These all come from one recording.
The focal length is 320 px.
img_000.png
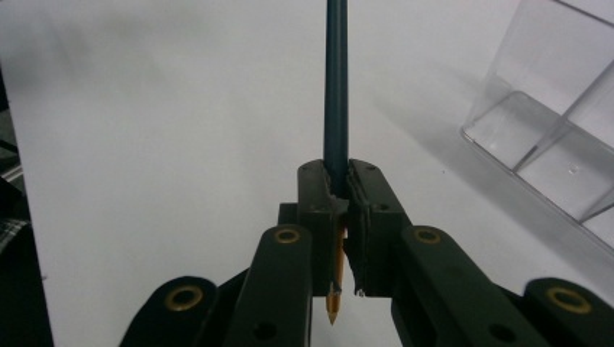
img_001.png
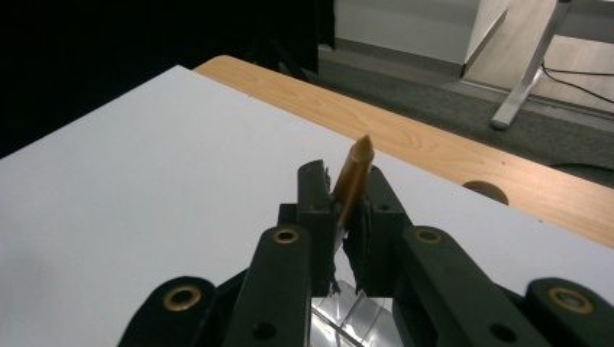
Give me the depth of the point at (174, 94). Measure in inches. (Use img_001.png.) The point at (174, 94) appears at a camera distance of 19.9 inches.
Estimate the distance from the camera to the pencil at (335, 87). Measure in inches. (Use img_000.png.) The pencil at (335, 87) is at a depth of 4.1 inches.
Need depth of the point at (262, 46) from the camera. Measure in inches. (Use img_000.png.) The estimated depth of the point at (262, 46) from the camera is 11.1 inches.
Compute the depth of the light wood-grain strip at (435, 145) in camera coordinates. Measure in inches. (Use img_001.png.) The estimated depth of the light wood-grain strip at (435, 145) from the camera is 15.6 inches.
